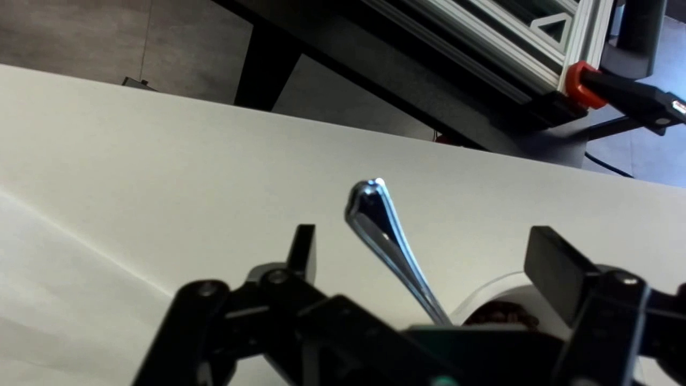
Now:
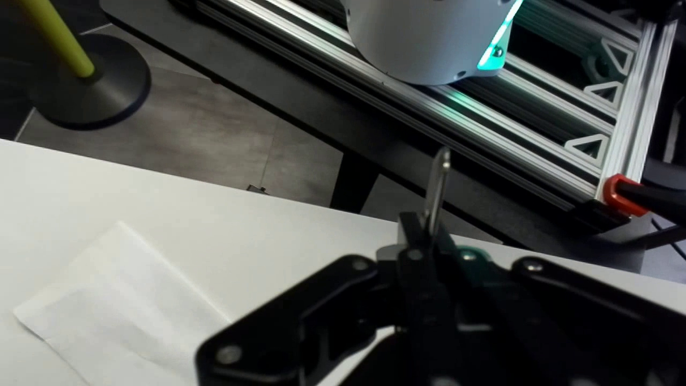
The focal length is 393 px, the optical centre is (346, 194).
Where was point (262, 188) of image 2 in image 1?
[144, 82]
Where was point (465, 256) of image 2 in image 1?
on the gripper
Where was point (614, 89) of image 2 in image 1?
out of view
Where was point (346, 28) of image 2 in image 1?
out of view
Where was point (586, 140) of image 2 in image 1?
[550, 19]
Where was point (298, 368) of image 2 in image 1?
on the gripper
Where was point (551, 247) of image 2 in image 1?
[506, 147]
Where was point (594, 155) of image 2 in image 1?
[557, 38]
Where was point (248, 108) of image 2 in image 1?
out of view
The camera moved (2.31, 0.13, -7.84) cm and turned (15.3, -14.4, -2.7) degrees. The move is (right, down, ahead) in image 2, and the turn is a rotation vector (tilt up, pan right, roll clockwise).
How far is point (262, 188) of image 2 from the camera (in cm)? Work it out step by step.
Same point in image 1: (144, 82)
Lens distortion: small
Corrected for the turn = (144, 82) rotated by (-15.3, 14.4, 2.7) degrees = (265, 189)
Parallax in x = 265 - 262 = 3 px, too small to triangulate
Depth: about 125.8 cm
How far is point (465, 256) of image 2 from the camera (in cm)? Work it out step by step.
Same point in image 1: it moves with the camera, so can't triangulate
Depth: about 12.7 cm
